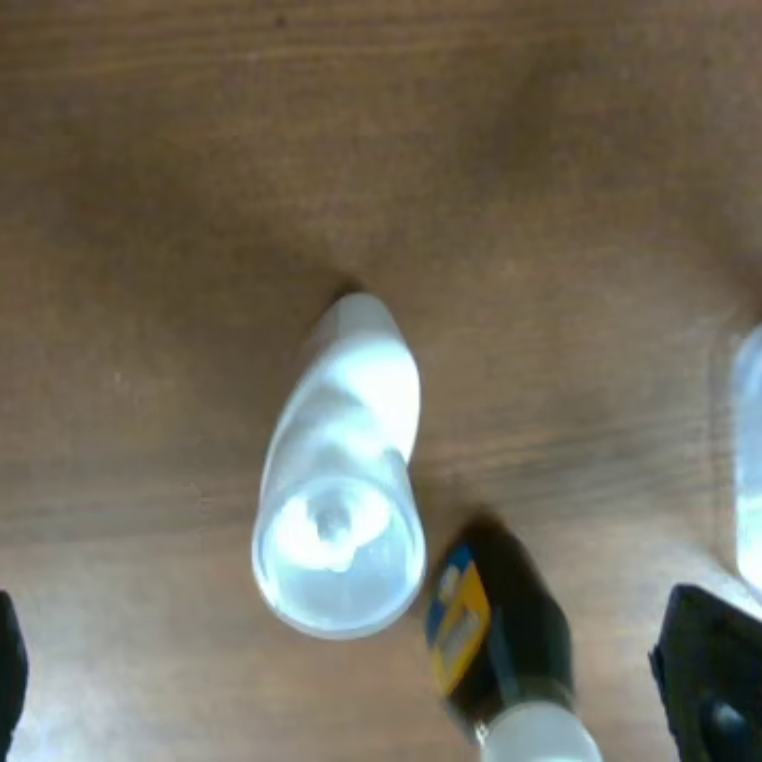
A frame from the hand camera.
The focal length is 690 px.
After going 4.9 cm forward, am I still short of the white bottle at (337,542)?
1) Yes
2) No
2
